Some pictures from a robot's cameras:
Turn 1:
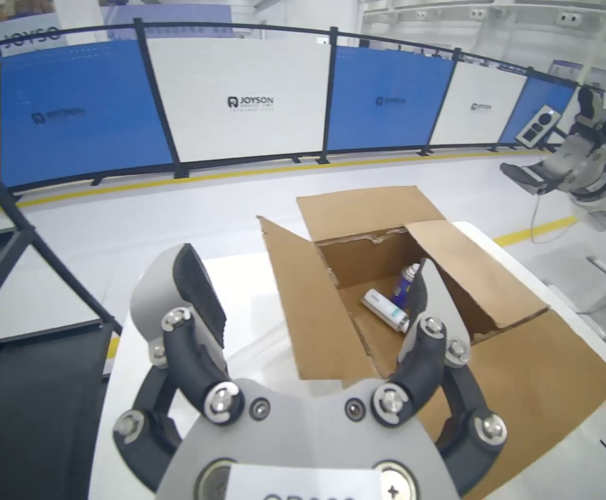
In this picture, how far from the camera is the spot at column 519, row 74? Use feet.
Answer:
Roughly 9 ft.
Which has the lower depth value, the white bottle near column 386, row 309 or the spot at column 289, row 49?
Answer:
Pretty sure it's the white bottle near column 386, row 309.
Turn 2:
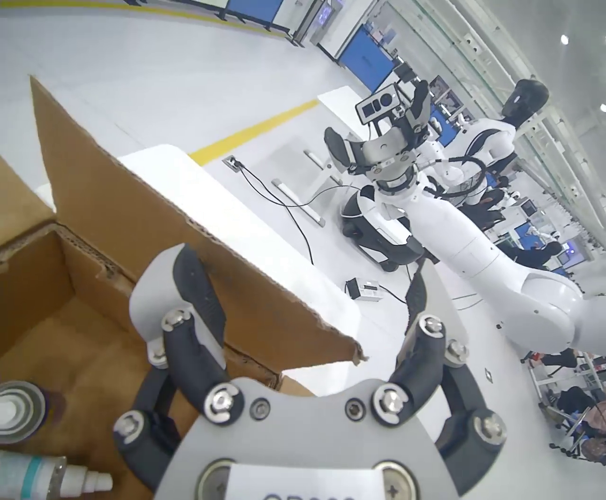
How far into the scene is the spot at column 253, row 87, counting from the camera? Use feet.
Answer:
8 ft.
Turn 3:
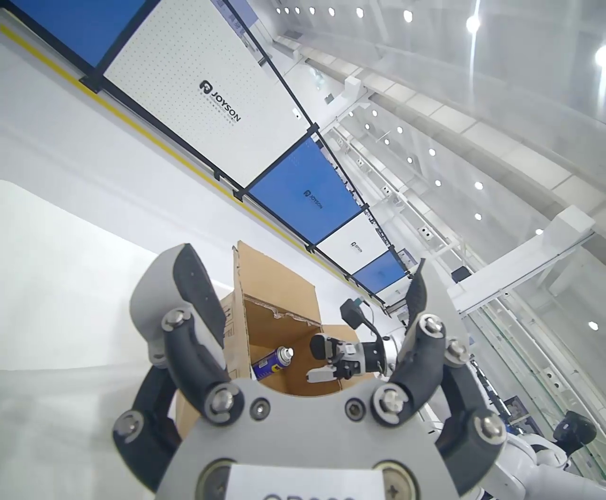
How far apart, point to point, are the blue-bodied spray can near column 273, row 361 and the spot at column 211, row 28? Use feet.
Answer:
Looks like 7 ft.
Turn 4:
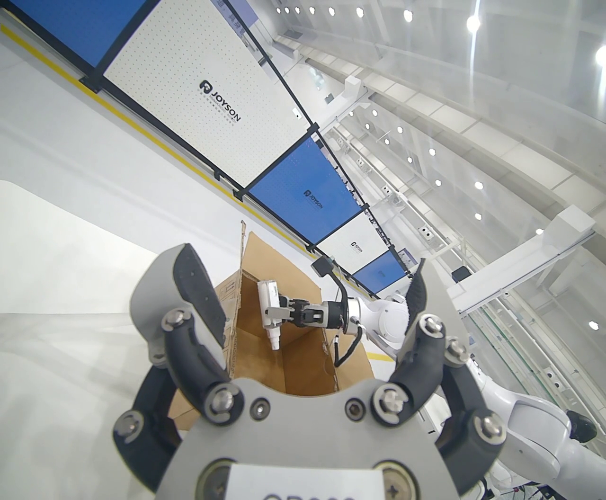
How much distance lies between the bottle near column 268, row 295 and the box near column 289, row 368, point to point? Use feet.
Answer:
About 1 ft apart.
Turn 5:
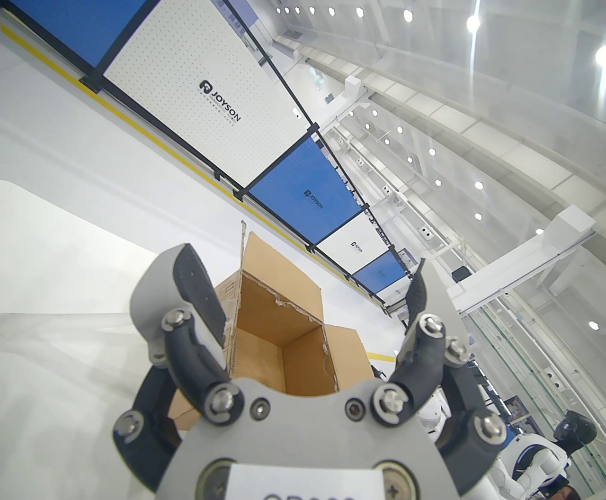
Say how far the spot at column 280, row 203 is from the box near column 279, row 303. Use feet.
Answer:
I get 8 ft.
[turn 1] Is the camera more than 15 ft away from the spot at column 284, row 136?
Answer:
no
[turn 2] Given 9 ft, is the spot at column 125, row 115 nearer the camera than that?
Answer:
yes
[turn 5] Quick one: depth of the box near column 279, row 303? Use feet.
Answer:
Close to 2 ft.
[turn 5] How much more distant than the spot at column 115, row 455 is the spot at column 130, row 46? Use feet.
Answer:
Depth difference is 4 ft.
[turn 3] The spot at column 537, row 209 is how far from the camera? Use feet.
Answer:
The camera is 22 ft from the spot at column 537, row 209.
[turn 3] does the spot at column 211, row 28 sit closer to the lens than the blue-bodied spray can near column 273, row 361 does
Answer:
no
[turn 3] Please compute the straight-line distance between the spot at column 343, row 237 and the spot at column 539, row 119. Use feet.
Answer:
The distance is about 24 ft.
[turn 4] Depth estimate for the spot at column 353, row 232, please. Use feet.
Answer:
The camera is 12 ft from the spot at column 353, row 232.
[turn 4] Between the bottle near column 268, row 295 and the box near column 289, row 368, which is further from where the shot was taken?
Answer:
The box, I'd say.
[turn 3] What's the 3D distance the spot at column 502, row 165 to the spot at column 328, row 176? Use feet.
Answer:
It's about 26 ft.
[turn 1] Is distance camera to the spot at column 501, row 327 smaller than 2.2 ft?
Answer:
yes
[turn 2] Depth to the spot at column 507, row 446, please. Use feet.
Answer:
The depth is 6 ft.
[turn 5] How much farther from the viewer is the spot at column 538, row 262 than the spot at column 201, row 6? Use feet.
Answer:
The gap is 15 ft.
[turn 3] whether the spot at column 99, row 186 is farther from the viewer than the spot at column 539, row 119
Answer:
no
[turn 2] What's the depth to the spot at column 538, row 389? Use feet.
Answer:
It's roughly 9 ft from the lens.
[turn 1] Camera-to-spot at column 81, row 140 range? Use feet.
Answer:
About 6 ft from the camera.
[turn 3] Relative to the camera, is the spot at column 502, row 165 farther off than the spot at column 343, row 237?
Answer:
yes
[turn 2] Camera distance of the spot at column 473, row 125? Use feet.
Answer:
I'd say 4 ft.
